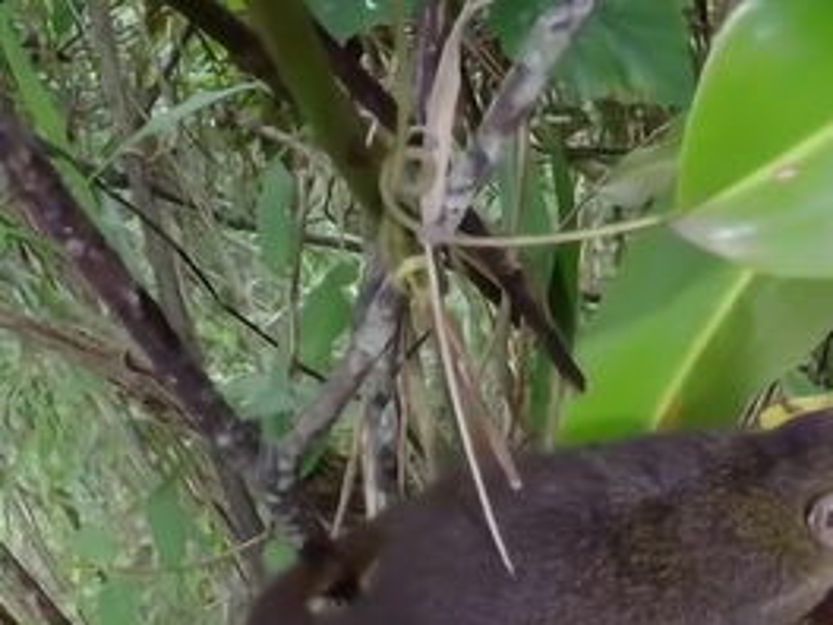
[INFO] distance from camera to pixel column 607, row 519: 67.9 centimetres
[INFO] lens-to-pixel column 225, row 351 distance: 96.6 centimetres
[INFO] the twig at column 342, row 377 camera distance: 69.6 centimetres
[INFO] range to the glossy green leaf at column 692, row 339: 73.7 centimetres
[INFO] more distant of the small brown animal at column 607, row 585 / pixel column 241, row 333: pixel column 241, row 333
[INFO] pixel column 806, row 244 z-depth: 64.6 centimetres
